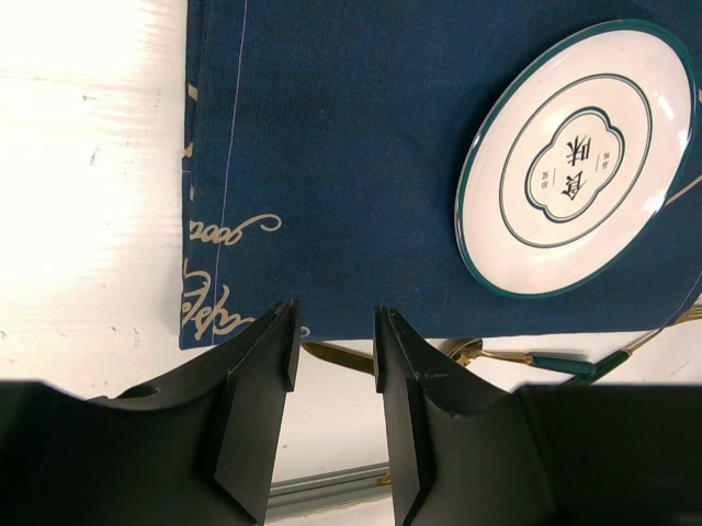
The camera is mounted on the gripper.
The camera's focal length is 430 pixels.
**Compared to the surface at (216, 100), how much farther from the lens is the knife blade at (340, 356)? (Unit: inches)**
Estimated 4.4 in.

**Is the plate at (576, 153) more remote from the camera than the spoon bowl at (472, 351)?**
no

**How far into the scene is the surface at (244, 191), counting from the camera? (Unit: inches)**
The camera is 8.8 in from the surface at (244, 191).

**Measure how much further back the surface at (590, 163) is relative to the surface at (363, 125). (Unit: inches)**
That's about 2.4 in.

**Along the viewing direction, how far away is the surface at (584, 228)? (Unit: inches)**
It's roughly 12.4 in from the lens.

